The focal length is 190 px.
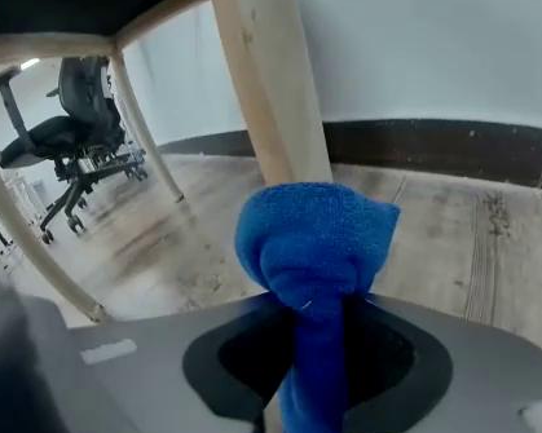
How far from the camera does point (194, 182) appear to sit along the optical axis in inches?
21.86

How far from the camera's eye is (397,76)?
0.189 m

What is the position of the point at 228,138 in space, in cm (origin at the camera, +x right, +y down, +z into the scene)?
(-14.5, -24.6, 61.7)

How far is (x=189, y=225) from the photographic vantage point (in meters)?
0.357

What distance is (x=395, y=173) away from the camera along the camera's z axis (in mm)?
267

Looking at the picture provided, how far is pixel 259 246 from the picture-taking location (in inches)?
3.90

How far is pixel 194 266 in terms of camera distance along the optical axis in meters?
0.261

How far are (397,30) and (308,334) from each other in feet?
1.092

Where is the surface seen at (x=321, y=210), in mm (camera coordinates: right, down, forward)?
(23, -3, 89)

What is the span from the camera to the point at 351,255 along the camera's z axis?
0.083 metres

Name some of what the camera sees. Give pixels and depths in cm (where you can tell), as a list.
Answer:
- pale leg (267, 42)
- blue cloth (313, 248): 8.7 cm
- black office chair (70, 129)

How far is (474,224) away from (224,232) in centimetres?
32.9

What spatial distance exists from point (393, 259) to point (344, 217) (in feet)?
0.401

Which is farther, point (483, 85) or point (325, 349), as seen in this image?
point (483, 85)

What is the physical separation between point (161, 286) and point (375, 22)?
454 millimetres

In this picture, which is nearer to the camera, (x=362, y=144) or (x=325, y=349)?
(x=325, y=349)

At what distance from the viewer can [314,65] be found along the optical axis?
0.889 ft
